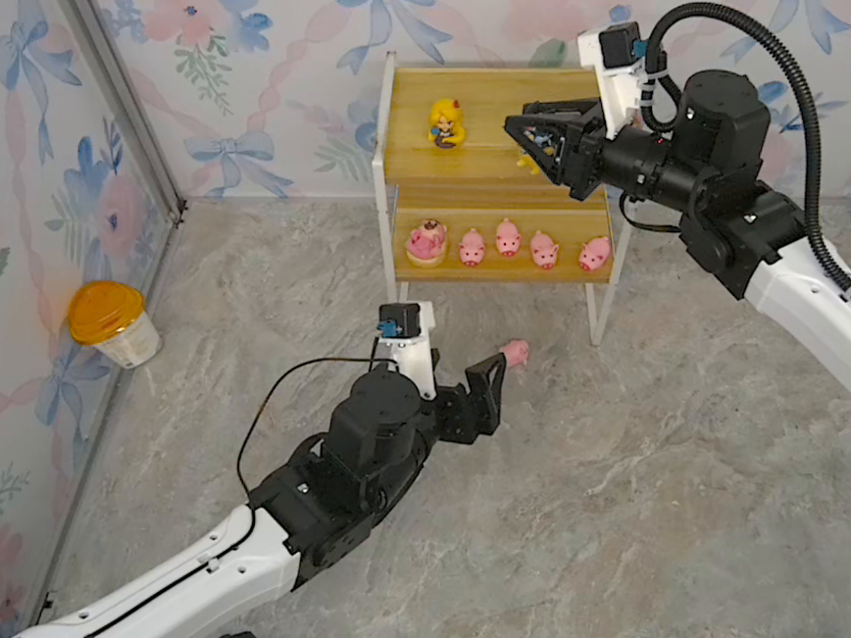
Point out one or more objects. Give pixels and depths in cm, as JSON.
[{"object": "pink pig toy lying", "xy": [544, 252], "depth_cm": 92.8}, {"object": "pink bear toy on cookie", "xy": [425, 245], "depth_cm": 92.4}, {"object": "yellow bear toy", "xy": [446, 114], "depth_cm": 78.7}]
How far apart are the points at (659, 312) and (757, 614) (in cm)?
42.9
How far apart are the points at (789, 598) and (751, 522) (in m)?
0.091
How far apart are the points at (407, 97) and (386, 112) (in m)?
0.088
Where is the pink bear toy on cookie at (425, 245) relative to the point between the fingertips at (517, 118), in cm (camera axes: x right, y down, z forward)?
-10.5, 11.3, 21.6
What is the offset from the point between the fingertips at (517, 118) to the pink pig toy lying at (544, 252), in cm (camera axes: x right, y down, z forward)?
4.6, 12.2, 22.0
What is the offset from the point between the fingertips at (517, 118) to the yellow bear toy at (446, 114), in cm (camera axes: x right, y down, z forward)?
-7.2, -2.2, 7.9
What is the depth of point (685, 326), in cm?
108.1
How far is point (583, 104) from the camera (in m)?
0.685
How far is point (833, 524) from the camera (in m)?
0.896
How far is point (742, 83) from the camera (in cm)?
58.2
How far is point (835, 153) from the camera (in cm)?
119.9
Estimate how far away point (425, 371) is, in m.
0.679
